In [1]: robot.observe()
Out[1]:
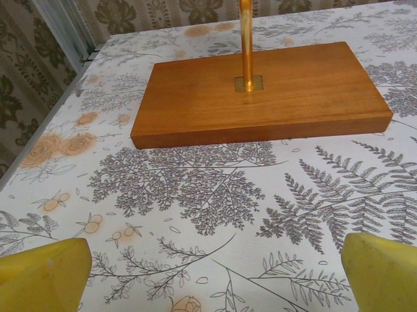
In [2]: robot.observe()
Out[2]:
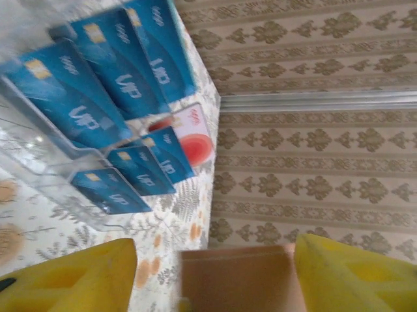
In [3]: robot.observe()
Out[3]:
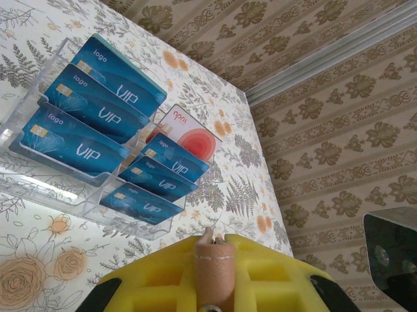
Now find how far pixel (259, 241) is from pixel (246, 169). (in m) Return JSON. {"answer_m": 0.169}
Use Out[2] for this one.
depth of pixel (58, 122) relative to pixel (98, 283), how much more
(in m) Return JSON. {"answer_m": 0.113}
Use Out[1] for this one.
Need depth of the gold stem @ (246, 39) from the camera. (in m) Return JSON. {"answer_m": 0.206}
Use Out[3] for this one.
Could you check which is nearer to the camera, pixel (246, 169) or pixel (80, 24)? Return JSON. {"answer": "pixel (80, 24)"}
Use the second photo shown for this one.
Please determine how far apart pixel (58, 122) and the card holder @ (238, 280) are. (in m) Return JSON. {"answer_m": 0.161}
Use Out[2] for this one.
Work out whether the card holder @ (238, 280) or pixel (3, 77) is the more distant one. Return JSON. {"answer": "pixel (3, 77)"}
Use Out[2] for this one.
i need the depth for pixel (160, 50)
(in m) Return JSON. {"answer_m": 0.187}
